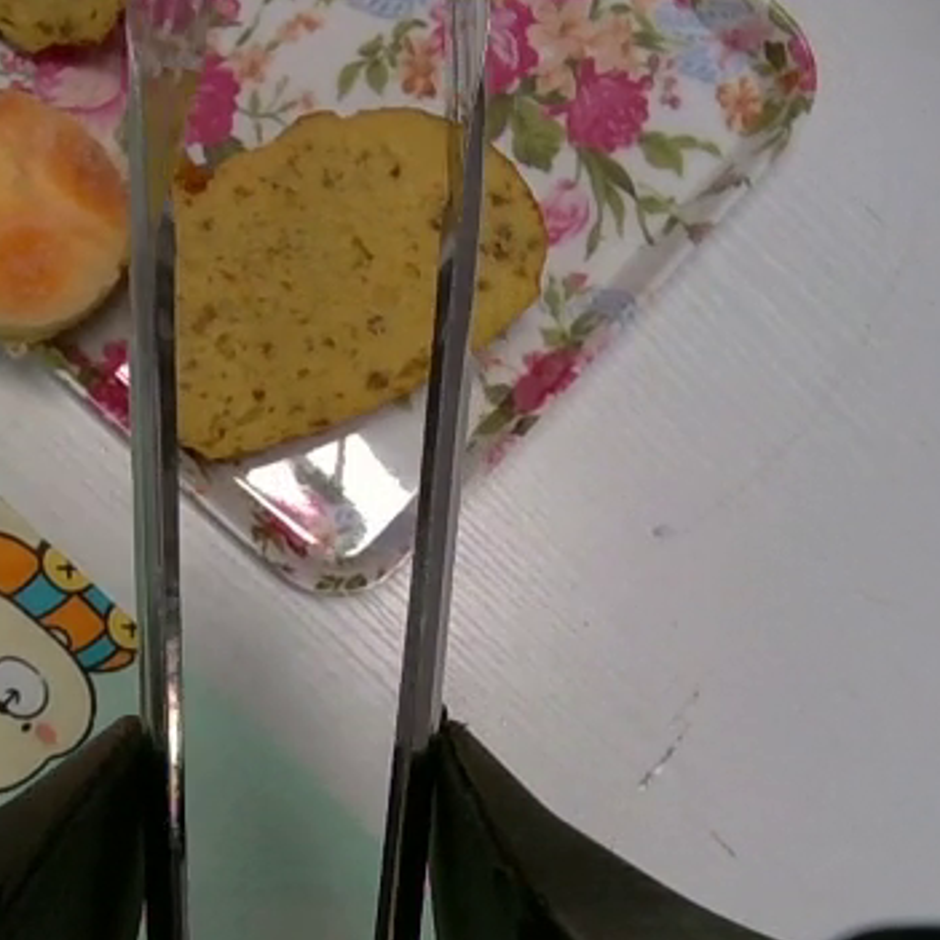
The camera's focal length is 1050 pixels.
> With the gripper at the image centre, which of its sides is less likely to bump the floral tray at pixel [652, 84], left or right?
left
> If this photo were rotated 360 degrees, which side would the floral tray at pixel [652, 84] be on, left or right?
right
